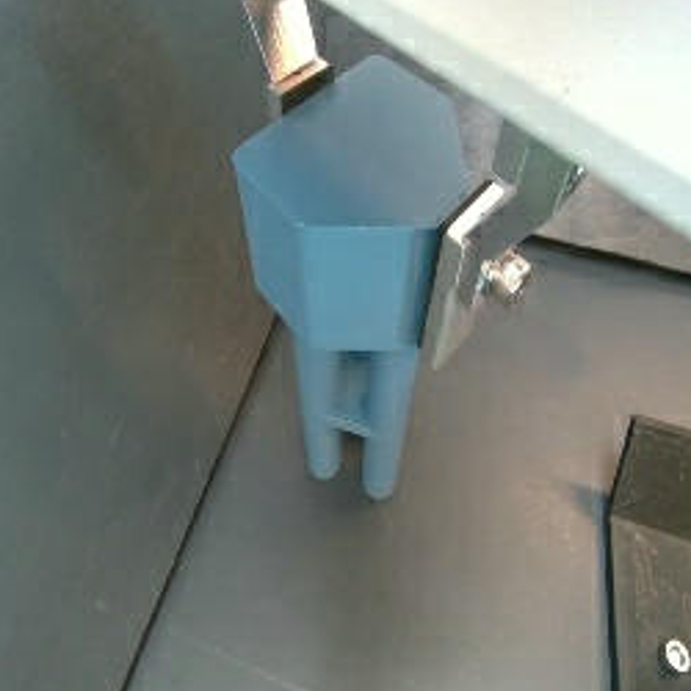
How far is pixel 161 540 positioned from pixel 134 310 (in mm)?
86

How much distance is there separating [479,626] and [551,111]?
190mm

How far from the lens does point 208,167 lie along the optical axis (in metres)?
0.26

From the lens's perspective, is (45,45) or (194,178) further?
(194,178)

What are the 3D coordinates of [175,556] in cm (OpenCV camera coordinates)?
(-8.4, 7.8, 21.0)

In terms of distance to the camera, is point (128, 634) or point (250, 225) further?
point (128, 634)

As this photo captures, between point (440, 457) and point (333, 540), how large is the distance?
6.9cm

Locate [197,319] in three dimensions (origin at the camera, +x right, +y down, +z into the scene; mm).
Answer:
(-83, -11, 241)

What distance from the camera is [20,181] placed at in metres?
0.19

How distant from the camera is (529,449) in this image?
0.24 m

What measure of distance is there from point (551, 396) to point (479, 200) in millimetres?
182

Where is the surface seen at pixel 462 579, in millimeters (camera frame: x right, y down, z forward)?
(58, 87, 213)

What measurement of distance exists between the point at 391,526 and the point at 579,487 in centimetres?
10.4

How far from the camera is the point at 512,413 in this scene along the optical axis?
0.26 m

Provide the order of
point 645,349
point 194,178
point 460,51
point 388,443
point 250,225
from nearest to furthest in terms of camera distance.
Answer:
point 460,51, point 250,225, point 388,443, point 194,178, point 645,349

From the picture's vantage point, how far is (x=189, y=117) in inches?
10.16

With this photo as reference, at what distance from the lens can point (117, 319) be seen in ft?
0.69

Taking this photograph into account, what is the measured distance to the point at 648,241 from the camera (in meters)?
0.29

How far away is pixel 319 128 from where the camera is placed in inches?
5.45

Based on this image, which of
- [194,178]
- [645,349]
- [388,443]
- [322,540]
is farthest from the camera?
[645,349]

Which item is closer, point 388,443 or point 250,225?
point 250,225

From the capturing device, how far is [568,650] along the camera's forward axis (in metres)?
0.20

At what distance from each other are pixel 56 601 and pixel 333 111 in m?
0.18
